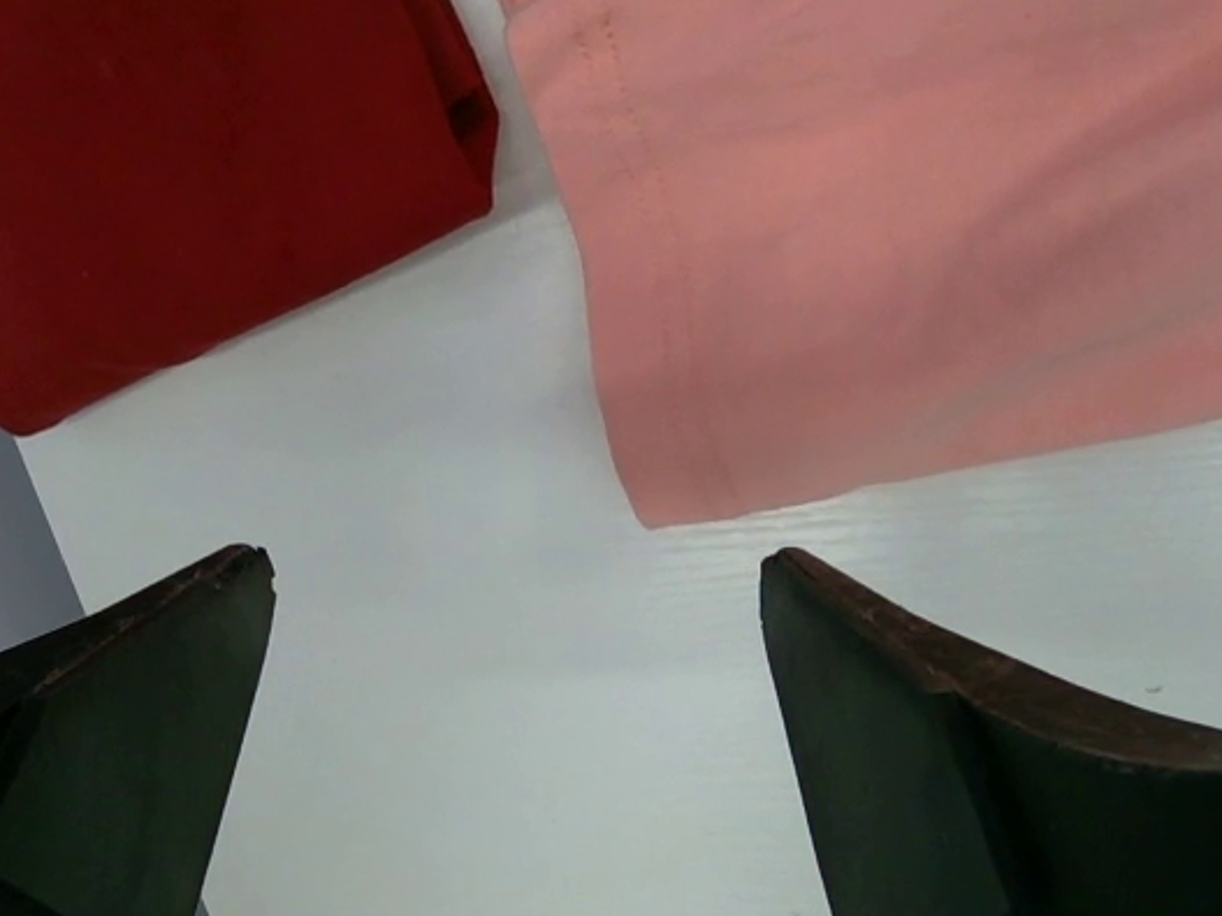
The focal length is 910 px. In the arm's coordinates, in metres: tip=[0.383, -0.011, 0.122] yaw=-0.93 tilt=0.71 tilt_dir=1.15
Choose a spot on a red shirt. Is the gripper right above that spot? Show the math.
Red shirt: pixel (142, 121)
Where the gripper would land: (647, 440)
Gap right in the picture ≈ -0.137 m
Gap up in the picture ≈ 0.077 m
Picture right, in the arm's axes = (cos(yaw), sin(yaw)) = (cos(-0.93), sin(-0.93)) = (0.598, -0.802)
Picture up, in the arm's axes = (-sin(yaw), cos(yaw)) = (0.802, 0.598)
Move = gap right * picture right + gap up * picture up = -0.137 * (0.598, -0.802) + 0.077 * (0.802, 0.598) = (-0.020, 0.156) m
Goal = tip + move = (0.383, -0.011) + (-0.020, 0.156) = (0.363, 0.145) m
Distance to move = sqrt((-0.020)^2 + 0.156^2) = 0.157 m
Lined up (within 0.02 m)? 0.157 >= 0.02, so no
